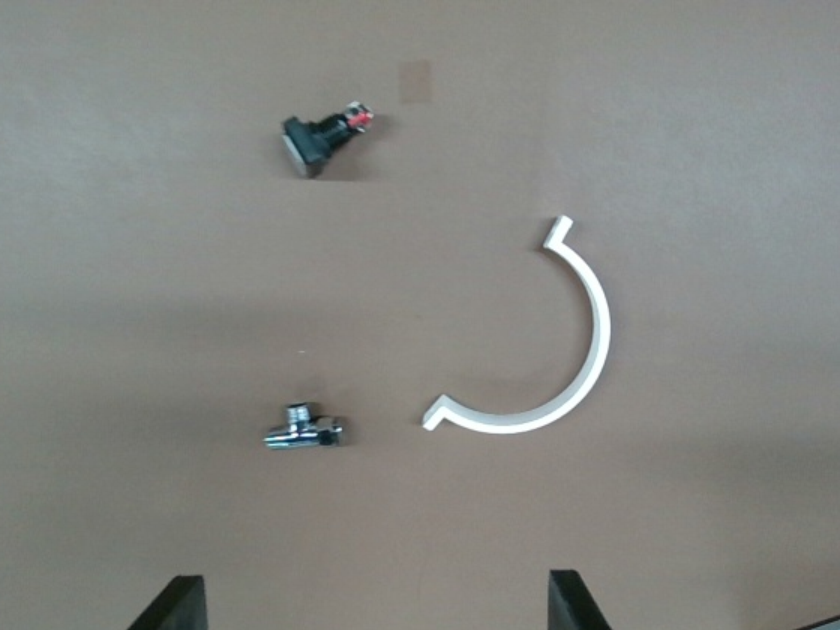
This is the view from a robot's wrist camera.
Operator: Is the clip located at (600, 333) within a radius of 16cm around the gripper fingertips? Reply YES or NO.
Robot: NO
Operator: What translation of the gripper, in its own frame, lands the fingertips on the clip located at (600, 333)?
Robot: Right by 15cm; up by 6cm; forward by 29cm
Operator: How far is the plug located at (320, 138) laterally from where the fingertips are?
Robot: Left by 6cm
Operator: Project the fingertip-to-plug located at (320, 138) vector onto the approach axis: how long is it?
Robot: 26cm
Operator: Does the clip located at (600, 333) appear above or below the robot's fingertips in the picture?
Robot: Above
